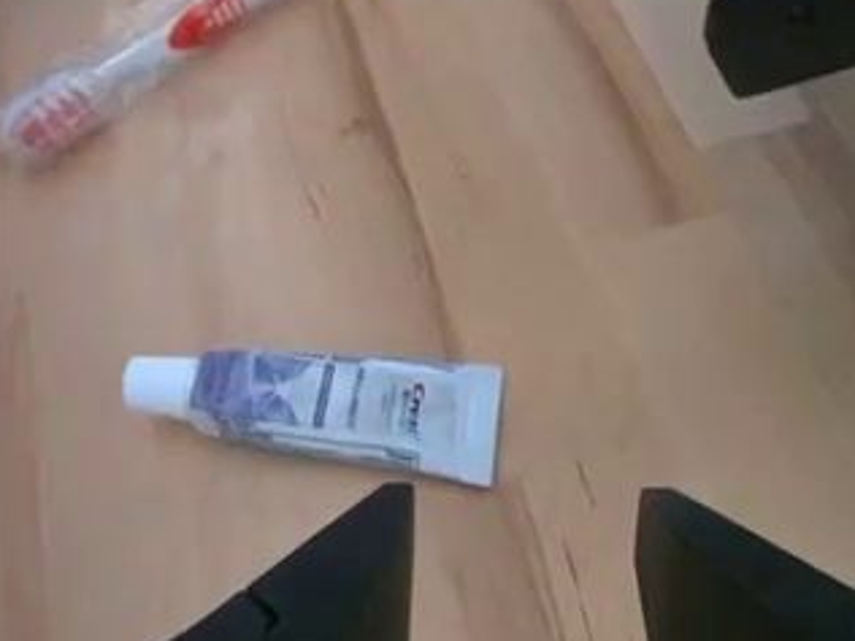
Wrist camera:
Looking at the picture, what's the actual width of the soft white toothpaste tube near (399, 415)? No need to be exact. Around 27mm.
I'd like the real length of the soft white toothpaste tube near (399, 415), please. No need to be exact. Around 102mm.
Tell me which of the soft white toothpaste tube near (399, 415) and the toothbrush near (63, 109) is more distant from the lens. The toothbrush.
